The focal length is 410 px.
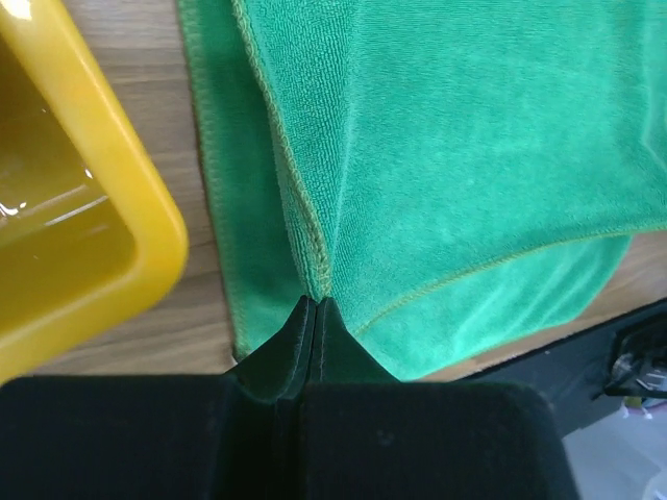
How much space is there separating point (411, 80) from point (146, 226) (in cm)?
13.3

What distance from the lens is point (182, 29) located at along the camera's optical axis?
13.4 centimetres

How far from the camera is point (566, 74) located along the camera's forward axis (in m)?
0.214

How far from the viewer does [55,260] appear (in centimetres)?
11.1

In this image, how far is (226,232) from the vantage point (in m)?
0.166

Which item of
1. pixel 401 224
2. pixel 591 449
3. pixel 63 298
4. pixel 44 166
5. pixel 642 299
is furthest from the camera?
pixel 591 449

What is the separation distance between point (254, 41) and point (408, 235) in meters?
0.112

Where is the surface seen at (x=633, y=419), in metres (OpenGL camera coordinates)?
(0.345, -0.191, -0.468)

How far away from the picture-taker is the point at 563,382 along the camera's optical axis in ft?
1.176

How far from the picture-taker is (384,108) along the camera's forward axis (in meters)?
0.176

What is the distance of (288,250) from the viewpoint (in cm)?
18.1

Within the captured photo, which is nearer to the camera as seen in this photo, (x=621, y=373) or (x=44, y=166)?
(x=44, y=166)

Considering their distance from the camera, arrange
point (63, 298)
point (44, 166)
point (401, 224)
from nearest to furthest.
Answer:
point (63, 298) < point (44, 166) < point (401, 224)

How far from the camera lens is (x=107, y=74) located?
0.130 meters

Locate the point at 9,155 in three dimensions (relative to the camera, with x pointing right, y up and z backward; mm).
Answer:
(-100, 31, -124)

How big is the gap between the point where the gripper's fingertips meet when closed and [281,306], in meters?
0.045

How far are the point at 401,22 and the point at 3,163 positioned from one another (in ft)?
0.495

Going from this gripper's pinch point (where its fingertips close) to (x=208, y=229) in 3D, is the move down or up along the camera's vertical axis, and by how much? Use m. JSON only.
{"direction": "up", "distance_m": 0.029}

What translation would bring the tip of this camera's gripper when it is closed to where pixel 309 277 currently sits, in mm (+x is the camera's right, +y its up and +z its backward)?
(-4, 10, -3)

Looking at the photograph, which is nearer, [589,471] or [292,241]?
[292,241]

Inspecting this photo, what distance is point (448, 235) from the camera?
218mm

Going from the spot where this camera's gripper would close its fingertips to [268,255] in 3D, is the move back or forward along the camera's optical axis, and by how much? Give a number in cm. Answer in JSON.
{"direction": "forward", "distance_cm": 2.9}

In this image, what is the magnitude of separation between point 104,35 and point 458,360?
0.248m

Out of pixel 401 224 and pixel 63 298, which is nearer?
pixel 63 298

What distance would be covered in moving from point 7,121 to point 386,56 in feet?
0.441

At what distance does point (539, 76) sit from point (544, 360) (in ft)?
0.742

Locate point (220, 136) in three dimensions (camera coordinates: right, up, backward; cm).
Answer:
(-4.3, 4.4, -15.2)
